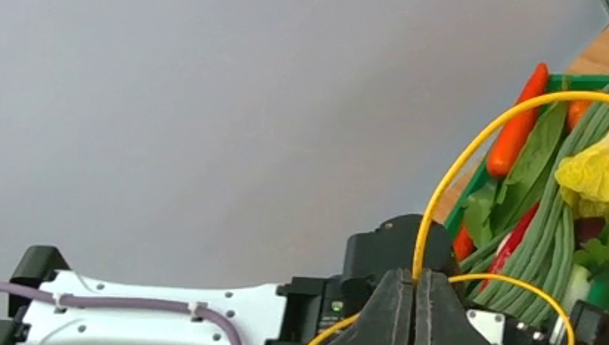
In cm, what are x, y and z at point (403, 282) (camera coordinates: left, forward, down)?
(-2.1, 13.1, 2.3)

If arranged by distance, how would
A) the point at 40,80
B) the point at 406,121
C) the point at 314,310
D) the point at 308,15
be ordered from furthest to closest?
the point at 406,121 → the point at 308,15 → the point at 40,80 → the point at 314,310

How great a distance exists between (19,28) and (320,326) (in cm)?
51.3

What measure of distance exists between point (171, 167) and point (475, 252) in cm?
40.2

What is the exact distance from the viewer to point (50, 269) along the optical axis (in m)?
0.495

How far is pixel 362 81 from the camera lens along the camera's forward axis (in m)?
0.882

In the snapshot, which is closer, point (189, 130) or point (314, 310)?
point (314, 310)

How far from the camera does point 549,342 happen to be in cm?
36.0

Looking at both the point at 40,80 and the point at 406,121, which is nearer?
the point at 40,80

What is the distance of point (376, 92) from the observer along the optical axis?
2.933 feet

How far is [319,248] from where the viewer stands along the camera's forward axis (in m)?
0.968

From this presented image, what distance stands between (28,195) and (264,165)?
0.284 m

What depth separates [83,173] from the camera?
0.826 m

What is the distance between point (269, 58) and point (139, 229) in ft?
0.924

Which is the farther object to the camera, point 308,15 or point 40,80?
point 308,15

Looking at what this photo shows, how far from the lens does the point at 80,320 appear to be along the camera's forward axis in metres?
0.457

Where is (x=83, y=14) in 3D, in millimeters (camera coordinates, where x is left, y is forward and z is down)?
(238, 757, -173)

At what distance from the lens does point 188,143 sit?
849 mm

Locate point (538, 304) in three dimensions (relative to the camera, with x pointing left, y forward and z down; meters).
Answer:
(-0.230, 0.589, 0.129)

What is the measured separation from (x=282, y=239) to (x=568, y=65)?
20.76 inches

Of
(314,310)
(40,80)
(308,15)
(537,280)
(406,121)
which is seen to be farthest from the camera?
(406,121)

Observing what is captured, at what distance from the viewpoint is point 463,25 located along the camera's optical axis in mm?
891

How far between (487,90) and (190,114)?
0.435 meters
